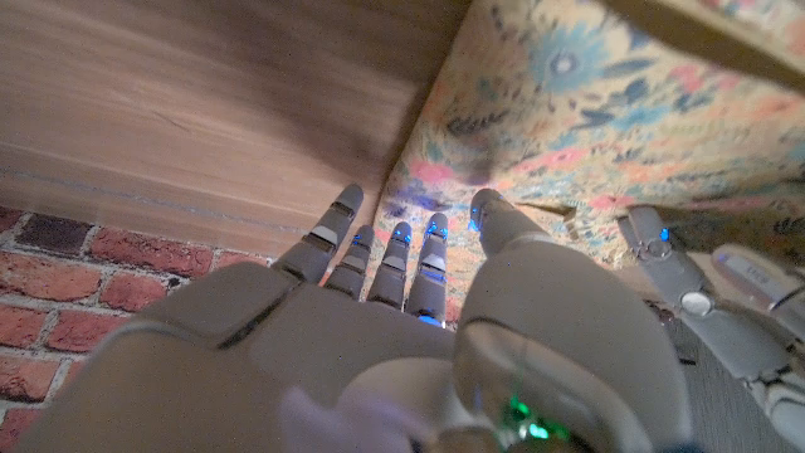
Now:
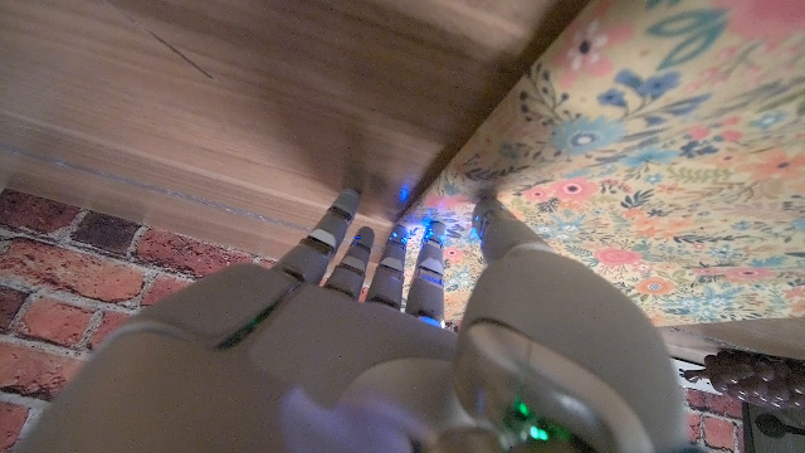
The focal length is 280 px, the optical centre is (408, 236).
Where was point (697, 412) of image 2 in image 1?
hidden
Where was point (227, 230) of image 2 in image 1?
[188, 225]
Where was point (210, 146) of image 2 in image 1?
[178, 168]
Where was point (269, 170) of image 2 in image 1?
[225, 182]
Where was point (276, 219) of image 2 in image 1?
[232, 215]
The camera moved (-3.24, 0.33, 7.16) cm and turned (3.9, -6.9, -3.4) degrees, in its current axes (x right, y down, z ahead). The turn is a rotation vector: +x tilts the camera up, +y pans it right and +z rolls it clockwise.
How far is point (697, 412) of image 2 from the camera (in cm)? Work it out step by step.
In image 1: hidden, so can't triangulate
Estimated depth ≈ 63.6 cm
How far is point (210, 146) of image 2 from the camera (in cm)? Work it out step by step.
In image 1: (178, 168)
Lens distortion: small
With the camera's turn undone = (178, 168) rotated by (-3.9, 6.9, 3.4) degrees = (236, 181)
Shift in y = 181 - 146 = 35 px
Pixels from centre = 181 - 236 = -55 px
Depth = (focal length * move down - pixels from centre * move ahead) / shift = (280 * 0.33 - (-55) * 7.16) / 35 = (92.4 - (-393.8)) / 35 = 486.2 / 35 = 13.9 cm
